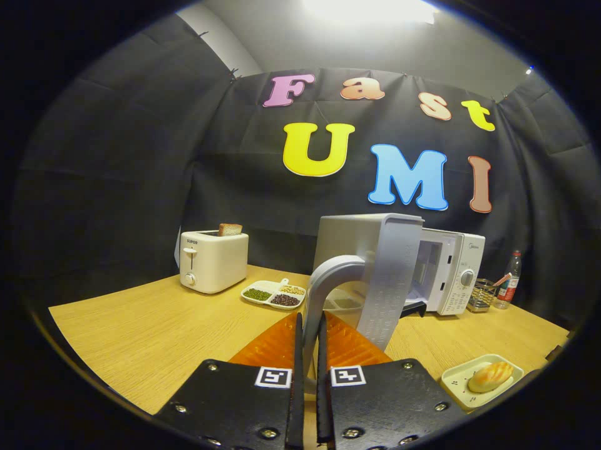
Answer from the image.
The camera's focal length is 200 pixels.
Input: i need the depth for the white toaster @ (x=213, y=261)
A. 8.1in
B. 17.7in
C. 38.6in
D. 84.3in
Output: B.
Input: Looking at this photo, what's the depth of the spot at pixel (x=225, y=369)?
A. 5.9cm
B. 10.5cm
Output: A.
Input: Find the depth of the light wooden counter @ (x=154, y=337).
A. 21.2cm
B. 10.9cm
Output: A.
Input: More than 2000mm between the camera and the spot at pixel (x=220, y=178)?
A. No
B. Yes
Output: A.
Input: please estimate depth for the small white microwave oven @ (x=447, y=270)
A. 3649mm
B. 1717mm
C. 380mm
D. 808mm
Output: C.
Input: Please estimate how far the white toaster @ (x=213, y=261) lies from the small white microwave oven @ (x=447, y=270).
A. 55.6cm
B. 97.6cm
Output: A.
